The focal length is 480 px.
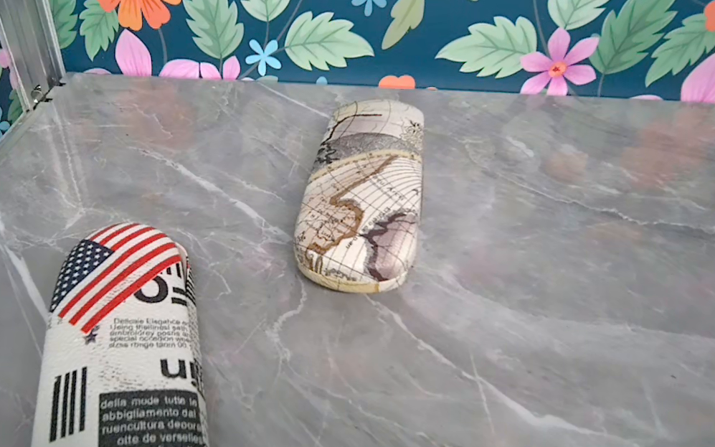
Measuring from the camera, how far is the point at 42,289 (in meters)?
0.233

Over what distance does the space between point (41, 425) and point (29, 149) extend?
26.4cm

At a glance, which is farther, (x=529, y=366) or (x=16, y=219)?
(x=16, y=219)

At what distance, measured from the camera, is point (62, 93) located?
0.398 m

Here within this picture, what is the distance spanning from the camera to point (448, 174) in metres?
0.355

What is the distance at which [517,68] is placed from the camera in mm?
445

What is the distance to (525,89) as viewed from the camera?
17.96 inches

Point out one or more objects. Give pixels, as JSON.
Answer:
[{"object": "newspaper-print glasses case", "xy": [122, 420]}, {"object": "map-print glasses case", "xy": [365, 196]}]

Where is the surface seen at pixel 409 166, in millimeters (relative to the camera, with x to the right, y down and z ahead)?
(25, -29, 268)

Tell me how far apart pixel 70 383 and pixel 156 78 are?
339mm

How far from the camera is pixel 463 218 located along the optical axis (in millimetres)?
320

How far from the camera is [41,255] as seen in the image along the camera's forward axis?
0.829 feet

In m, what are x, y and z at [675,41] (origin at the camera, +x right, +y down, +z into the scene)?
(0.239, -0.134, 0.440)

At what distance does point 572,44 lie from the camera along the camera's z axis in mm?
435

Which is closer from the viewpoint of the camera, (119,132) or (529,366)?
(529,366)

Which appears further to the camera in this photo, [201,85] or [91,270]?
[201,85]

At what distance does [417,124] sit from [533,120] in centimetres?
16.3

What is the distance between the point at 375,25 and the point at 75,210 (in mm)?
281
